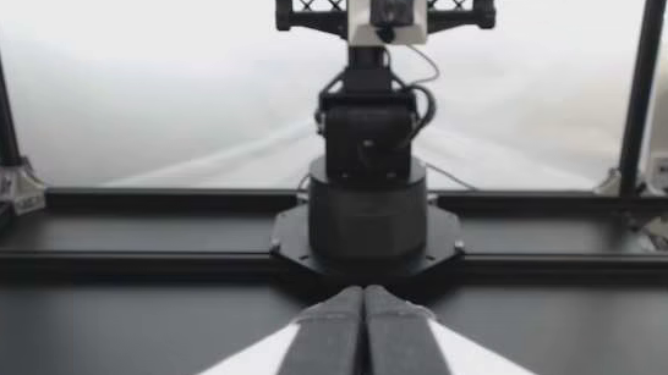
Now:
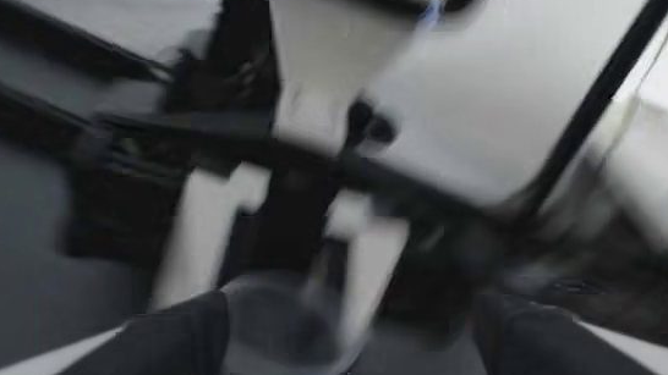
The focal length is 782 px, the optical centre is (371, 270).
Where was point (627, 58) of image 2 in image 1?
[651, 39]
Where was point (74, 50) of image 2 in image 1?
[235, 203]
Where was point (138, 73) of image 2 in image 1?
[284, 202]
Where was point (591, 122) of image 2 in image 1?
[644, 100]
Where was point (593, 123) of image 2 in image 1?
[646, 100]
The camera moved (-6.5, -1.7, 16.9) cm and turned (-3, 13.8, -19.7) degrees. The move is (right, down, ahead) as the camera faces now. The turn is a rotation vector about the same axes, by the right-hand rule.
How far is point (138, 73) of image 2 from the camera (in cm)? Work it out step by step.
Same point in image 1: (284, 202)
Lens distortion: small
Without the rotation = (284, 202) rotated by (3, -13.8, 19.7) degrees = (125, 96)
Shift in y = 96 - 73 = 23 px
Pixels from centre = 96 - 270 = -174 px
Depth = (focal length · move down - pixels from centre · move ahead) / shift = (782 · (-1.7) - (-174) · 16.9) / 23 = (-1329.4 - (-2940.6)) / 23 = 1611.2 / 23 = 70.1 cm
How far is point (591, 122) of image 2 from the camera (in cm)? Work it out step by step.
Same point in image 1: (644, 100)
Lens distortion: small
Without the rotation = (644, 100) rotated by (3, -13.8, 19.7) degrees = (496, 135)
Shift in x = 496 - 591 = -95 px
Pixels from centre = 496 - 371 = 125 px
Depth = (focal length · move right - pixels from centre · move ahead) / shift = (782 · (-6.5) - 125 · 16.9) / (-95) = (-5083 - 2112.5) / (-95) = -7195.5 / (-95) = 75.7 cm
